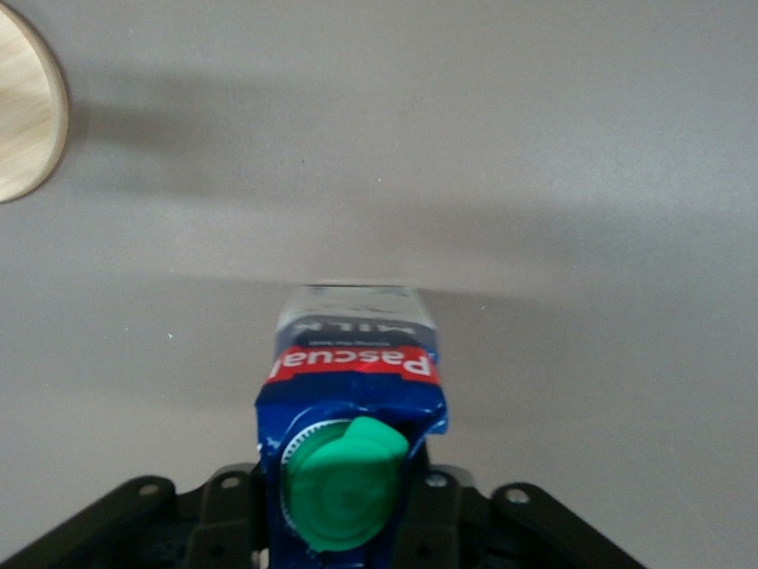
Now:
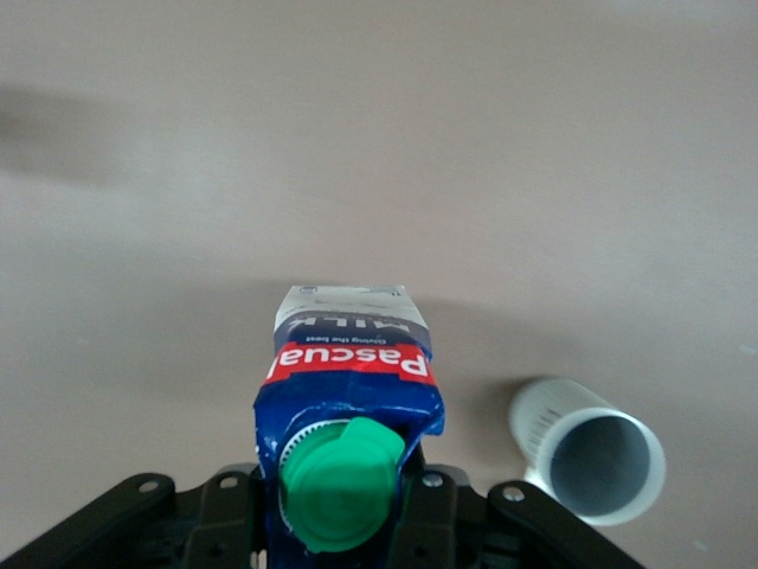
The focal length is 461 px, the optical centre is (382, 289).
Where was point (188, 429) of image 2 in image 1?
hidden
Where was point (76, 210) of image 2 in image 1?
[284, 245]
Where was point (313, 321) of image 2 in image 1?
moved
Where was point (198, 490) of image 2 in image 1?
on the gripper
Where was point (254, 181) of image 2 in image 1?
[534, 188]
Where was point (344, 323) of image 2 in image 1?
moved
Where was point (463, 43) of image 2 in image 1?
out of view
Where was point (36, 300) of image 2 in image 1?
[237, 367]
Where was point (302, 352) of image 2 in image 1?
moved
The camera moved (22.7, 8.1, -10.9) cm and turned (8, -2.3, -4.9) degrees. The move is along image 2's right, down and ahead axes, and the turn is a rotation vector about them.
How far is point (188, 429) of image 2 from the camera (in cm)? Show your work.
In image 1: hidden, so can't triangulate
Depth ~ 42.6 cm
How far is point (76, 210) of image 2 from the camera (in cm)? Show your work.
In image 1: (284, 245)
Lens distortion: small
Corrected for the turn = (284, 245) rotated by (-8, 2.3, 4.9) degrees = (305, 302)
Parallax in x = 305 - 76 = 229 px
Pixels from centre = 305 - 382 = -77 px
Depth = (focal length * move right - pixels from centre * move ahead) / parallax = (461 * 22.7 - (-77) * (-10.9)) / 229 = (10464.7 - 839.3) / 229 = 9625.4 / 229 = 42.0 cm
